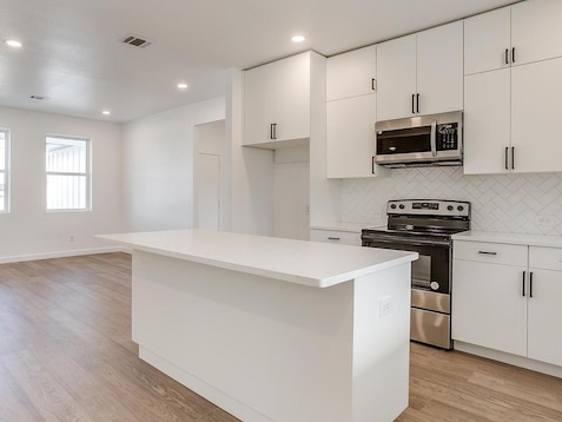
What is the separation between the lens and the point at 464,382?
2.73m

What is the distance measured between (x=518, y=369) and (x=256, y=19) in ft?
11.0

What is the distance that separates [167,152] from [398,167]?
4.28 m

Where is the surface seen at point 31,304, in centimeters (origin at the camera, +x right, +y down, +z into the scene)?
(-282, 106, 405)

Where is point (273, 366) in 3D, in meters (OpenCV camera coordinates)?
(-0.04, 0.78, 1.93)

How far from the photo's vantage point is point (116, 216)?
786 cm

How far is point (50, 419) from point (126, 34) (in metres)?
3.08

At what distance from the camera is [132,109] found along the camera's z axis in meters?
6.42

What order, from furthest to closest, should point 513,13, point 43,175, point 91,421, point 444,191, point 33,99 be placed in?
point 43,175 > point 33,99 > point 444,191 > point 513,13 > point 91,421

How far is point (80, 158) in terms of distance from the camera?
7.37 meters

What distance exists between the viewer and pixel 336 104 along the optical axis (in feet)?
13.2

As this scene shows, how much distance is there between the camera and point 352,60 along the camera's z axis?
388cm

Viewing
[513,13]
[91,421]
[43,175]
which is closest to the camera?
[91,421]

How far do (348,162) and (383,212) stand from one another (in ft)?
2.13

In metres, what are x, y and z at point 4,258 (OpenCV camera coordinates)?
(-4.87, 0.84, 6.25)

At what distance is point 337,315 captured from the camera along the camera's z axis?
5.58 ft

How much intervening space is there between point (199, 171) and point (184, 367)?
4.32m

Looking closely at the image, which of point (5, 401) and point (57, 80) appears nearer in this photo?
point (5, 401)

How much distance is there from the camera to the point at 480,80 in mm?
3204

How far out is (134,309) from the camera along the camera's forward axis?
2.86 m

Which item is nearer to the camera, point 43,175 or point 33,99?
point 33,99

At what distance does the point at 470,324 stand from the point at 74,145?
24.2 ft
